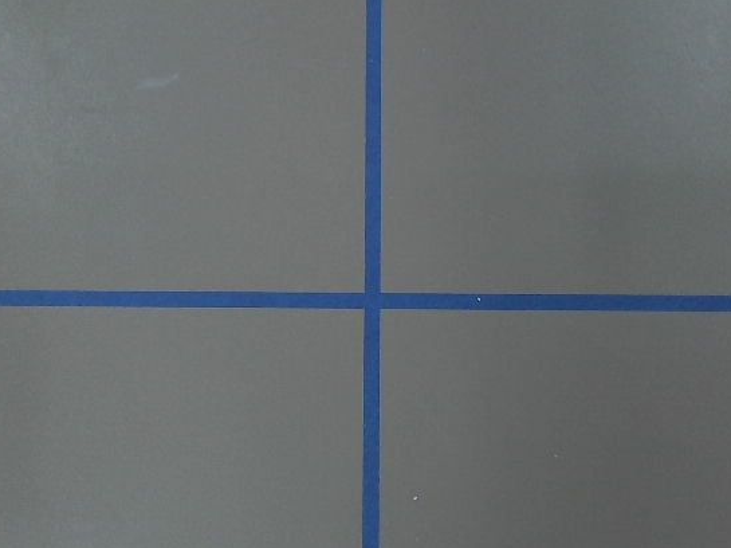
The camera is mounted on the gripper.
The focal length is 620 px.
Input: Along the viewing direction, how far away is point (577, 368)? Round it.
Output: 38 cm from the camera.
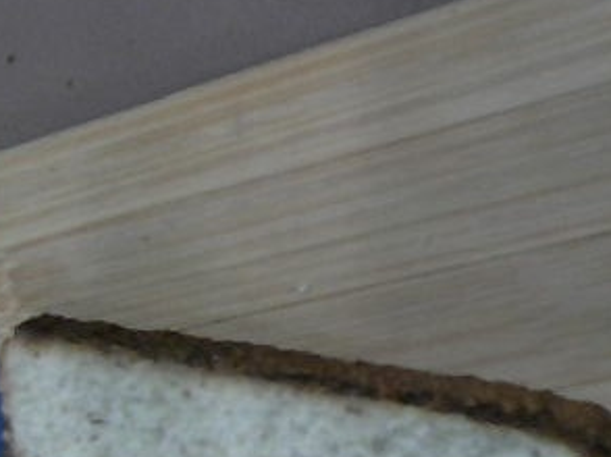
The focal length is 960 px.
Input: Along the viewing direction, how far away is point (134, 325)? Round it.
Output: 19 cm from the camera.
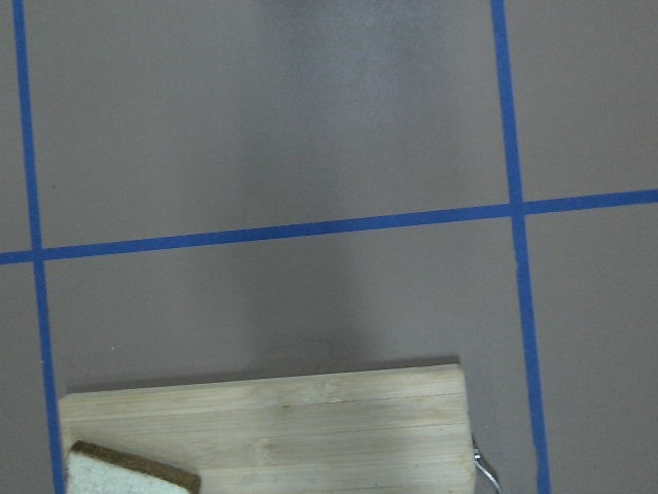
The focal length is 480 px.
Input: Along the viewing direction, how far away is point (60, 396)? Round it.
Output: 41 cm from the camera.
